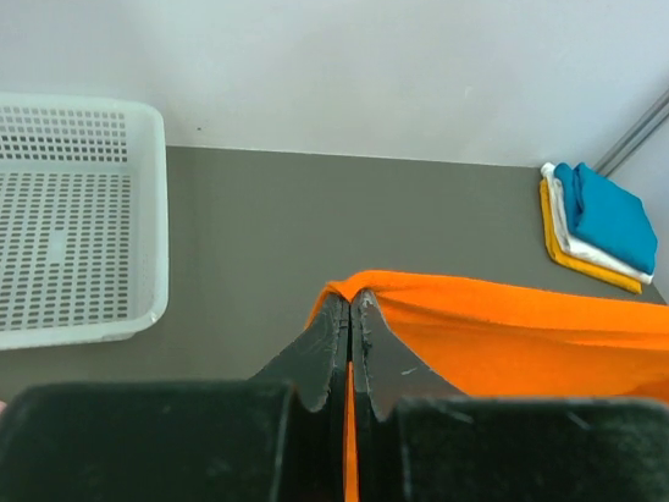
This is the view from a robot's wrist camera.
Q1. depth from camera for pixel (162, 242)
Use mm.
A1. Estimated at 548 millimeters.

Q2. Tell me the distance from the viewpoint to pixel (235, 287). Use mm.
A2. 662 millimeters from the camera.

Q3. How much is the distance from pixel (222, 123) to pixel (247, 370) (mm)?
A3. 393 millimeters

